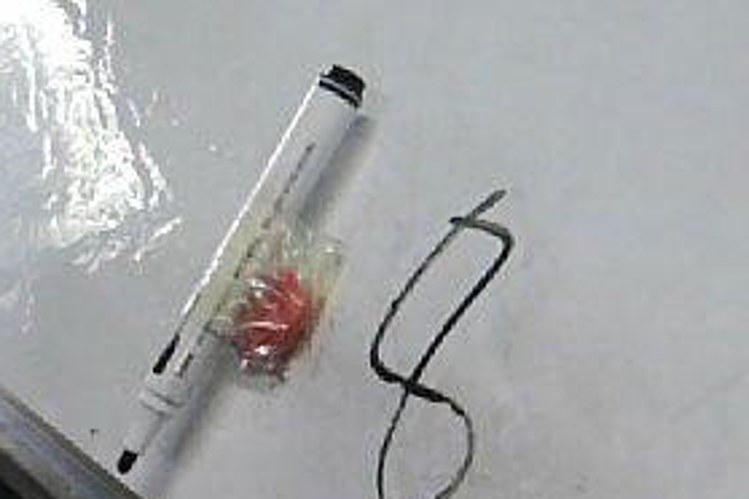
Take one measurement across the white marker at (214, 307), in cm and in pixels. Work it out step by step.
Real size ≈ 14.6 cm
Opposite edges: (121, 470), (350, 72)
Apparent size = sqrt((350 - 121)^2 + (470 - 72)^2) = 459 px
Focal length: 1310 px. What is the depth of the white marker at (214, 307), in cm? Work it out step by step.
Distance from the camera = focal length * real size / apparent size = 1310 * 14.6 / 459 = 41.7 cm
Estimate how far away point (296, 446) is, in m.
0.379
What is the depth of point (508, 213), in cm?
35.4
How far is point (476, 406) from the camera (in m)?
0.341
